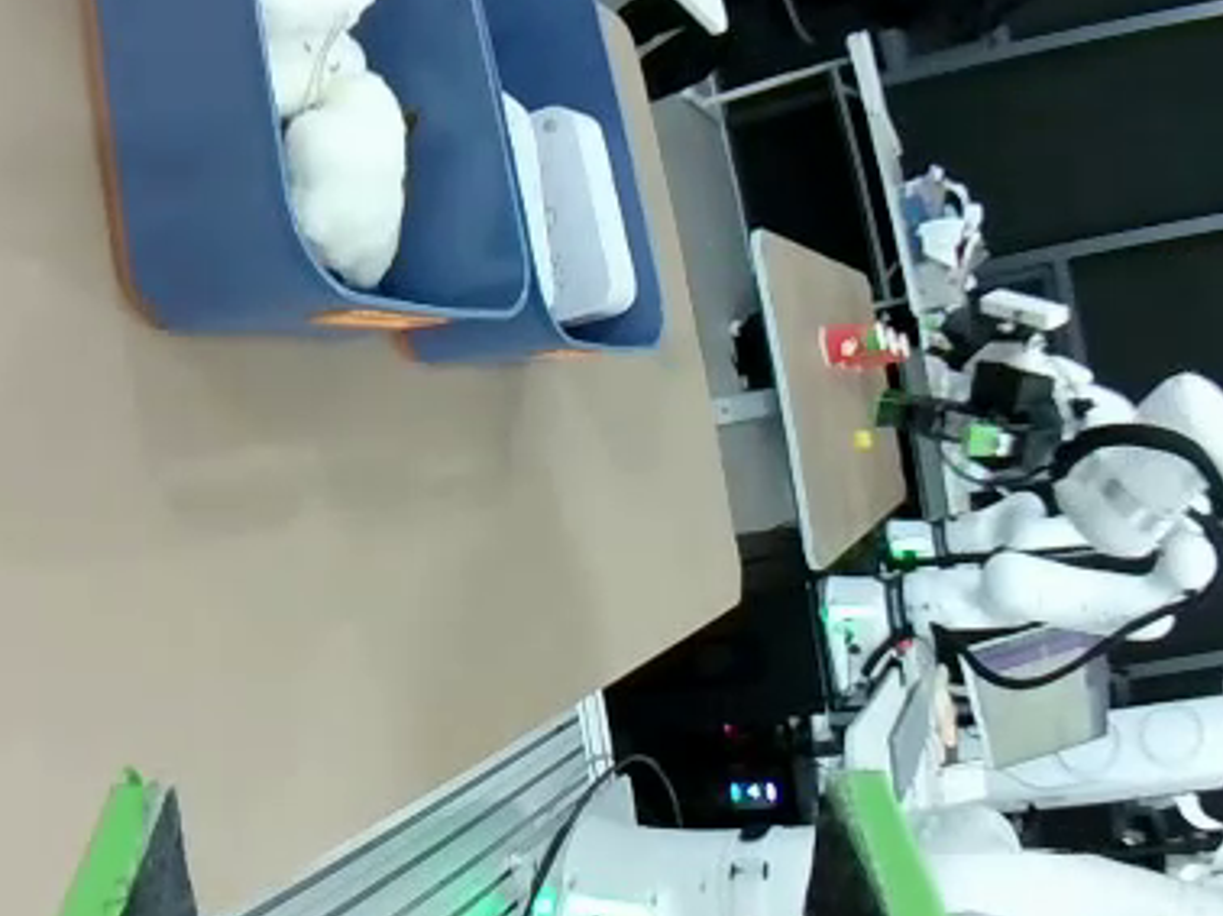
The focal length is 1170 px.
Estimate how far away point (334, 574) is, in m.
0.561
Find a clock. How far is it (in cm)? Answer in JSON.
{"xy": [574, 224], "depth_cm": 71.3}
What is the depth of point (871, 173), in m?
4.635
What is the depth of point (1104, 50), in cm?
418.6
